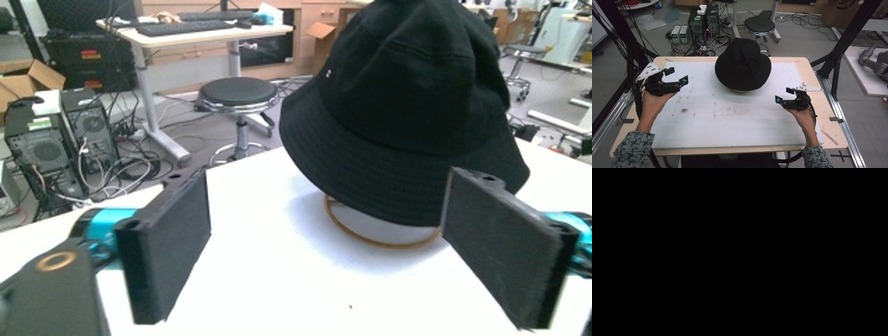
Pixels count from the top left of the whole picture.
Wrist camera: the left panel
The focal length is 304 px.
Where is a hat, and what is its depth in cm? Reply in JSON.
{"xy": [406, 105], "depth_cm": 26.4}
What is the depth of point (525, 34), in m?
4.421
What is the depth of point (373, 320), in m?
0.275
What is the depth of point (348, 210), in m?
0.400
